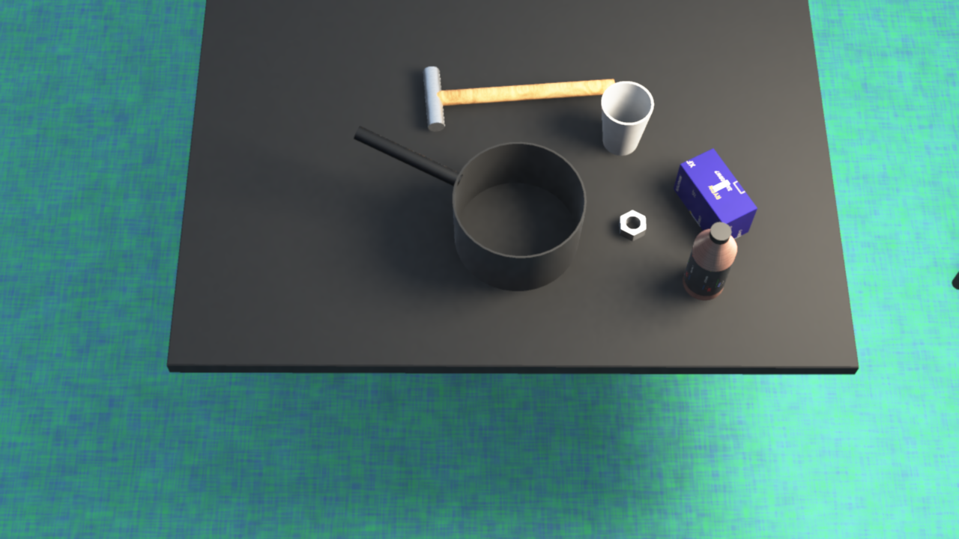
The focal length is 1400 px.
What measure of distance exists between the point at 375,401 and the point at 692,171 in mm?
863

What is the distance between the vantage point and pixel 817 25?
314.1 centimetres

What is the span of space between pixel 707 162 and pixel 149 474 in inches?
47.64

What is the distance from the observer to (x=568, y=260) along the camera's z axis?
7.012 ft

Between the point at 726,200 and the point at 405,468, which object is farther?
the point at 405,468

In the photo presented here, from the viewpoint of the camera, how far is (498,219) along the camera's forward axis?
219.9 cm

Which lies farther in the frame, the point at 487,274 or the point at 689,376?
the point at 689,376

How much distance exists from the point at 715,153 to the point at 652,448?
28.38 inches

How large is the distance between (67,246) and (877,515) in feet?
5.499

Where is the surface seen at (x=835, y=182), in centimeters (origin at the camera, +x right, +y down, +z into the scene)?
(75.0, -18.4, 295.2)

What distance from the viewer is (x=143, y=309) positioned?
9.156ft

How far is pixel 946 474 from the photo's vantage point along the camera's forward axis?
2.657 m

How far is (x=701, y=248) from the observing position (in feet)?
6.703

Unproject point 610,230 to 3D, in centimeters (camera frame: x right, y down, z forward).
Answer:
(20.6, -6.0, 219.7)

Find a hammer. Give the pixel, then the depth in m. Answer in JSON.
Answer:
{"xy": [498, 94], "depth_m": 2.284}

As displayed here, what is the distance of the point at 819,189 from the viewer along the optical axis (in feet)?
7.342

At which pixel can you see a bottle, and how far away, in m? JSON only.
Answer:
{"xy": [709, 262], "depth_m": 2.042}

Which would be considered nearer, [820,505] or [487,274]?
[487,274]

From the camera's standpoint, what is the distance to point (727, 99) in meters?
2.315
